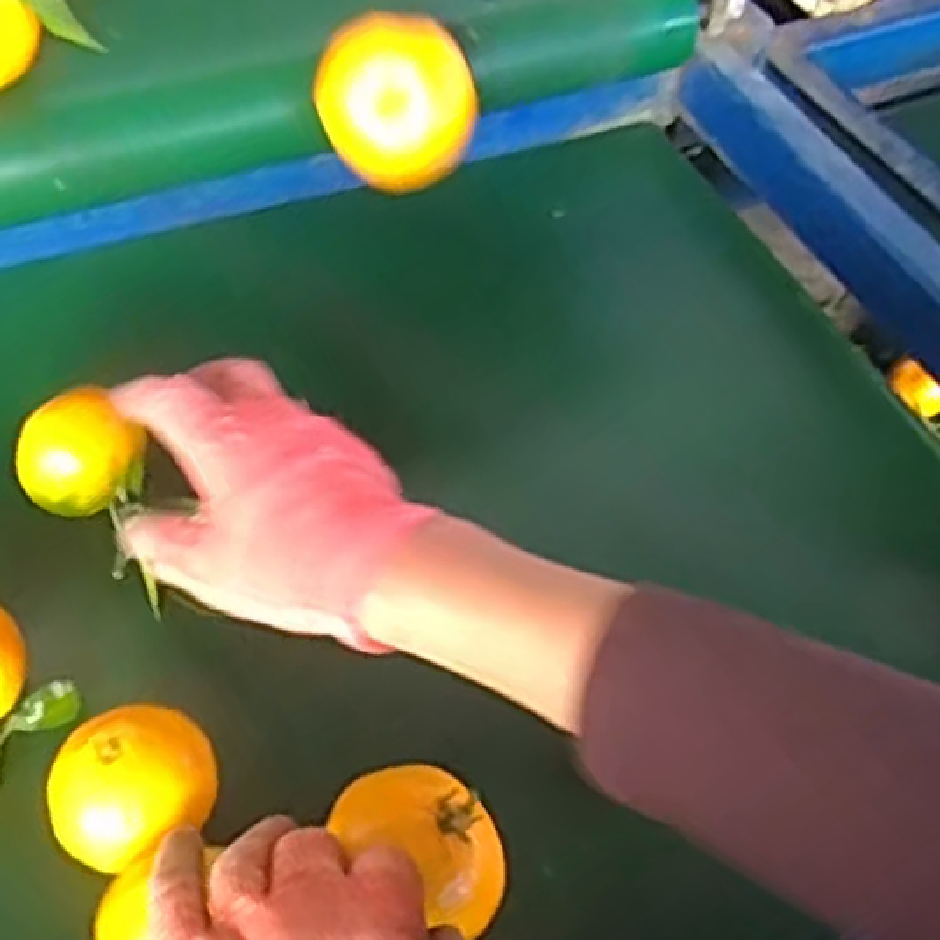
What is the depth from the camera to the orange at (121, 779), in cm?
45.7
